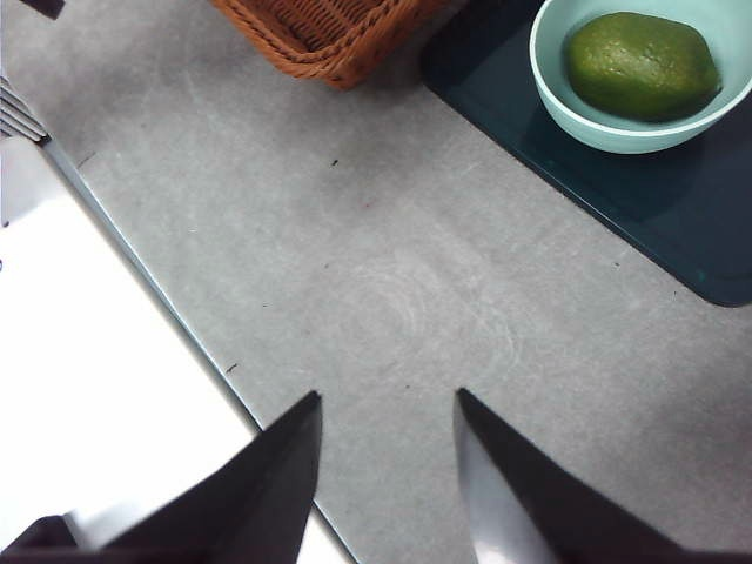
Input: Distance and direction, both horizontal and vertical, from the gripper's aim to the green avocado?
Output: 13.7 centimeters to the right and 7.7 centimeters up.
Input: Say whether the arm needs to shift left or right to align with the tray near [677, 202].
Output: Right.
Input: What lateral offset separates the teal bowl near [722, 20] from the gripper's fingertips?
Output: 18.9 centimeters to the right.
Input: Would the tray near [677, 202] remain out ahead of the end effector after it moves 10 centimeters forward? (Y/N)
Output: Y.
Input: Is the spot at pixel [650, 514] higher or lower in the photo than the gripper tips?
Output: Lower.
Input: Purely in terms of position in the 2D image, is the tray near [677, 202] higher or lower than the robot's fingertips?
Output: Higher.
